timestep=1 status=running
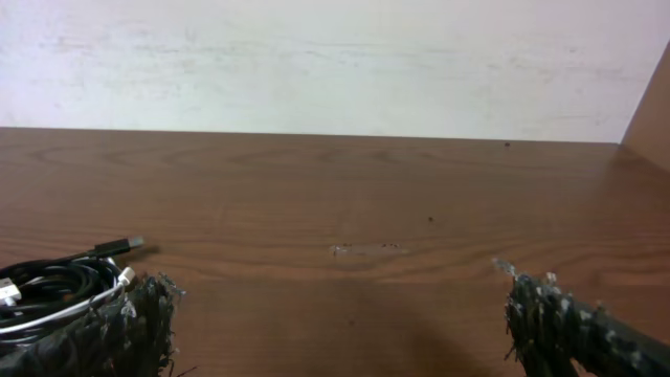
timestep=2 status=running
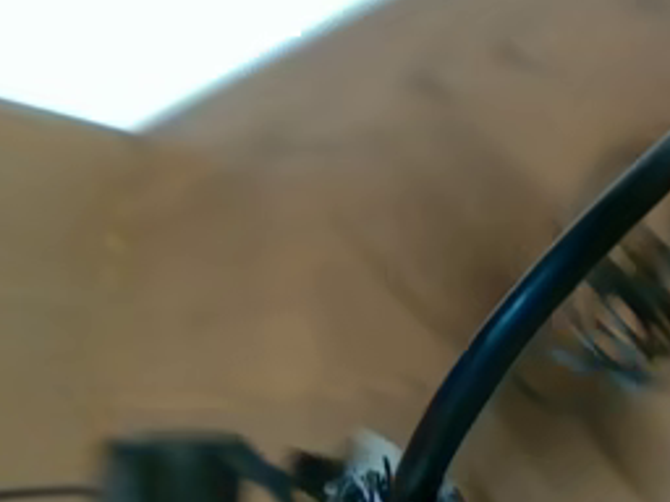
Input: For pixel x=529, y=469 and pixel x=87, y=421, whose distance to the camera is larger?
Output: pixel x=87, y=421
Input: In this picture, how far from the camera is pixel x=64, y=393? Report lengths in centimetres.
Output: 101.0 centimeters
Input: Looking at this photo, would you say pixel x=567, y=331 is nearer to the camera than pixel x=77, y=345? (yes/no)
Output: yes
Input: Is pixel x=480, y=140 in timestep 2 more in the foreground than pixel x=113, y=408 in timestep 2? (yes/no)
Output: yes
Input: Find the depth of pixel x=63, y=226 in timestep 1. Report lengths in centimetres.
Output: 37.5 centimeters
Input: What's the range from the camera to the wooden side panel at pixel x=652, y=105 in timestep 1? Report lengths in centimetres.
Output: 57.9 centimeters
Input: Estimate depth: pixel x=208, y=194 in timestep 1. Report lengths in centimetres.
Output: 44.1 centimeters
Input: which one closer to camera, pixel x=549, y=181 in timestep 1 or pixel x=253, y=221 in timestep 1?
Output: pixel x=253, y=221 in timestep 1
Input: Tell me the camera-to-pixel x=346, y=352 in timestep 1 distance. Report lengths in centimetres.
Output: 26.2 centimeters
